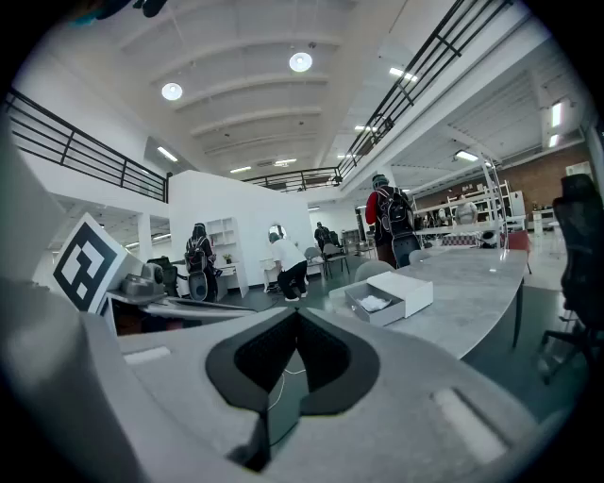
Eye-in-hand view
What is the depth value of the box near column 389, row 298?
~0.464 m
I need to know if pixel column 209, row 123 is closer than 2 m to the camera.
No
